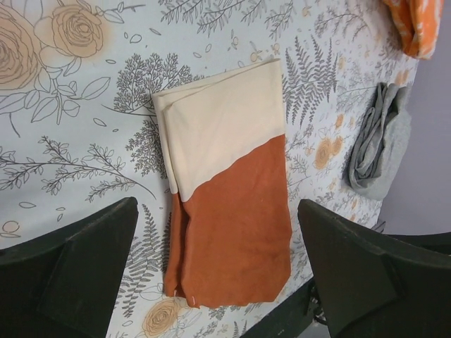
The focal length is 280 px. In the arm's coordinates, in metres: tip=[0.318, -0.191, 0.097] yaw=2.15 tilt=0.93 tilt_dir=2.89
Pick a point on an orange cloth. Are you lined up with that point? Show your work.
Orange cloth: pixel (416, 17)
Spot straight below the gripper: (143, 173)
Error right in the image ≈ 0.372 m
Error up in the image ≈ 0.150 m
Image right, in the arm's axes = (cos(yaw), sin(yaw)) = (cos(2.15), sin(2.15)) = (-0.547, 0.837)
Image up, in the arm's axes = (-sin(yaw), cos(yaw)) = (-0.837, -0.547)
Move = error right · image right + error up · image up = 0.372 · (-0.547, 0.837) + 0.150 · (-0.837, -0.547) = (-0.329, 0.229) m
Goal = tip + move = (0.318, -0.191) + (-0.329, 0.229) = (-0.011, 0.038) m
Length of the move = √((-0.329)² + 0.229²) = 0.401 m
Lined up (within 0.02 m)? 0.401 ≥ 0.02, so no
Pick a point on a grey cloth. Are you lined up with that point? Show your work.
Grey cloth: pixel (382, 139)
Spot straight below the gripper: (143, 173)
Error right in the image ≈ 0.401 m
Error up in the image ≈ -0.019 m (as if seen from straight overhead; perspective puts the point's pixel above the landing spot)
Image right, in the arm's axes = (cos(yaw), sin(yaw)) = (cos(2.15), sin(2.15)) = (-0.547, 0.837)
Image up, in the arm's axes = (-sin(yaw), cos(yaw)) = (-0.837, -0.547)
Move = error right · image right + error up · image up = 0.401 · (-0.547, 0.837) + (-0.019) · (-0.837, -0.547) = (-0.203, 0.346) m
Goal = tip + move = (0.318, -0.191) + (-0.203, 0.346) = (0.115, 0.155) m
Length of the move = √((-0.203)² + 0.346²) = 0.401 m
Lined up (within 0.02 m)? 0.401 ≥ 0.02, so no
